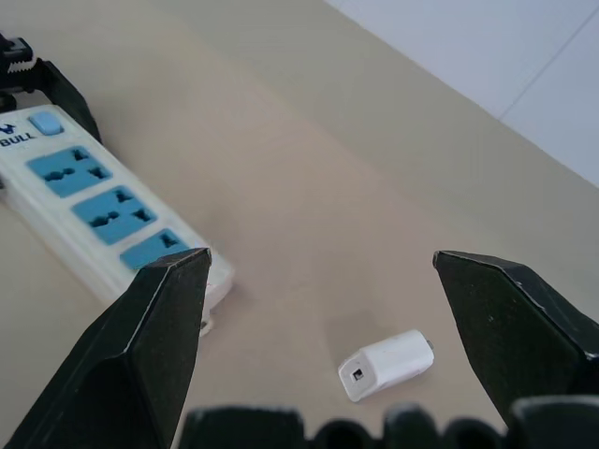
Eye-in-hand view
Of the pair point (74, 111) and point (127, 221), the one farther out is point (74, 111).
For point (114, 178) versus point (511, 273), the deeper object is point (114, 178).
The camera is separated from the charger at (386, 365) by 22.4 cm.
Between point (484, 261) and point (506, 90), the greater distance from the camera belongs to point (506, 90).
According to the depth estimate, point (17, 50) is 25.4 cm from the camera.
